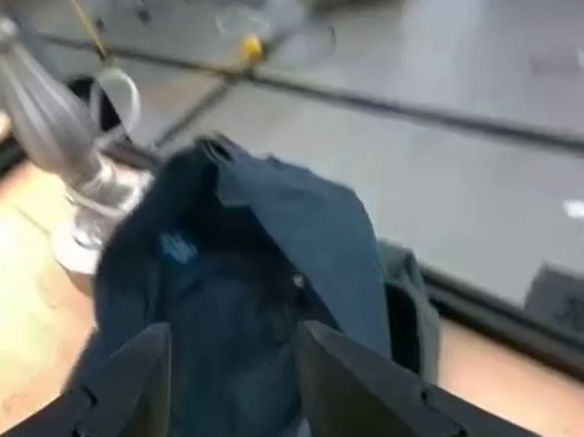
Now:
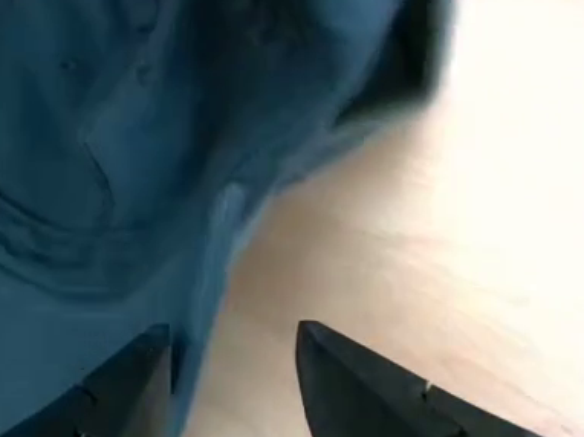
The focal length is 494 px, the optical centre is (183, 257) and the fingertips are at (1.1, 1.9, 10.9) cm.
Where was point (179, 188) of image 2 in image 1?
[281, 426]
